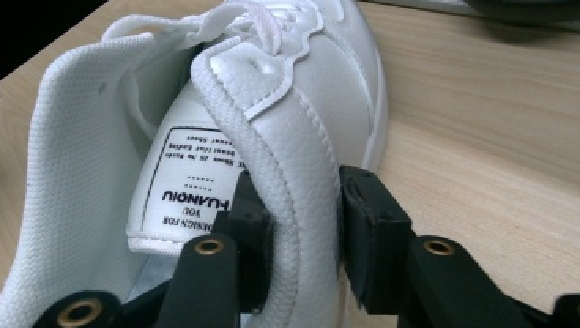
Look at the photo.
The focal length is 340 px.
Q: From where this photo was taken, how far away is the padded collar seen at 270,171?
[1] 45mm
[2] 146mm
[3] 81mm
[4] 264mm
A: 3
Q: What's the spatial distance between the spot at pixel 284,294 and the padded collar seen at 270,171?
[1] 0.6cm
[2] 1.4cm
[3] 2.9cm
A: 3
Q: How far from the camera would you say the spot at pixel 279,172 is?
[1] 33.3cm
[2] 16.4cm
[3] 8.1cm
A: 3
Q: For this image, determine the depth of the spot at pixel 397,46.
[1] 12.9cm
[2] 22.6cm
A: 2
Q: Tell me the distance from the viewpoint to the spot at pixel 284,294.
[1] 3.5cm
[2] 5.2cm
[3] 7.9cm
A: 3
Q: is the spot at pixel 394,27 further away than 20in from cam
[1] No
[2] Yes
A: 1
